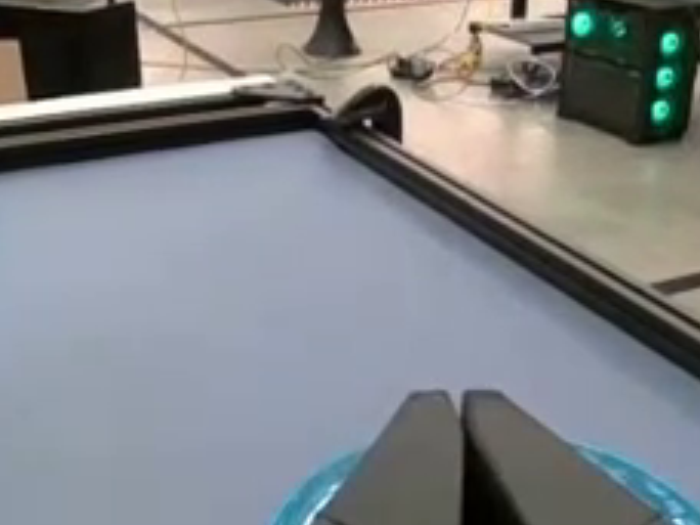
What's the range from the camera to the surface at (194, 314) (millimeters)?
547
does the surface at (253, 108) exceed 2000 millimeters in distance from the camera
No.
What depth does the camera see the surface at (551, 234) at (millimeters)?
613
Distance between the surface at (16, 366) and the surface at (443, 41) please
(in millimeters)
4585
